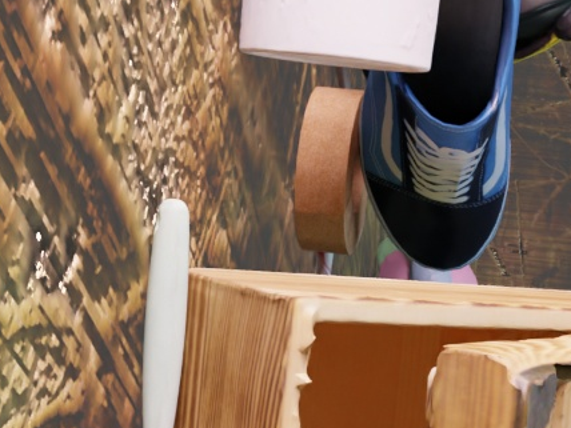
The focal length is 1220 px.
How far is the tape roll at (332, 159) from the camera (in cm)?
69.8
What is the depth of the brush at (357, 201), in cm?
76.4
